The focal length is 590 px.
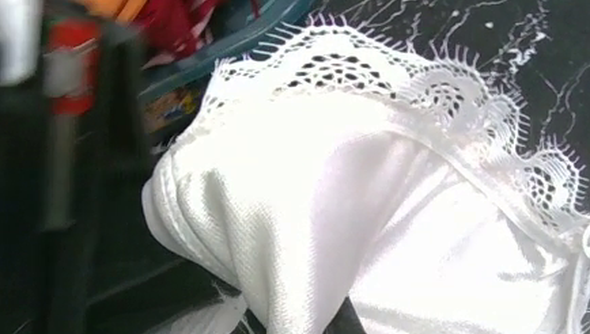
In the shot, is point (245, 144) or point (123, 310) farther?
point (123, 310)

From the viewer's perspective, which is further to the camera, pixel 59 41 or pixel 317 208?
pixel 59 41

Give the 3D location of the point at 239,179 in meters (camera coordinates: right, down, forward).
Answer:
(-0.009, 0.002, 0.102)

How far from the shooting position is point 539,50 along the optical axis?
1.367 feet

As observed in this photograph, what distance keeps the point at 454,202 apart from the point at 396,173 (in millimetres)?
23

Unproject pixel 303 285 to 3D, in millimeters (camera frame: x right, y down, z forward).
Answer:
(2, 19, 94)

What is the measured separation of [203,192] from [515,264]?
3.36 inches

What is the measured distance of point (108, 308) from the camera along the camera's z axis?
7.17 inches

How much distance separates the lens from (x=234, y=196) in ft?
0.332

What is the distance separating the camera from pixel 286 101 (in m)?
0.115

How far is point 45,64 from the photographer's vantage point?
128mm

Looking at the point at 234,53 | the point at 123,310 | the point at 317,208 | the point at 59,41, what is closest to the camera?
the point at 317,208

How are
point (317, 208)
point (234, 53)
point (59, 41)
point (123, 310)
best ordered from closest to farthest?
point (317, 208) → point (59, 41) → point (123, 310) → point (234, 53)

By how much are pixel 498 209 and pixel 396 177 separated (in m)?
0.035

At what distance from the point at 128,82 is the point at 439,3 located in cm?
34.9

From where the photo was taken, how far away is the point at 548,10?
432 mm

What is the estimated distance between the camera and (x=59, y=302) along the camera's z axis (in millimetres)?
154

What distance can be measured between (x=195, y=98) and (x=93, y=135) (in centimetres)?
26.1

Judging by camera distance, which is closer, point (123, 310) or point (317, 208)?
point (317, 208)

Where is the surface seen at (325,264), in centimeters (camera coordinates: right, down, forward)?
(0.5, 1.7, 10.1)

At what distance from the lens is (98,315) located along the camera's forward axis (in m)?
0.180

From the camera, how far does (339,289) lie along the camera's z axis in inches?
4.14

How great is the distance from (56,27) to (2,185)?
0.036 meters
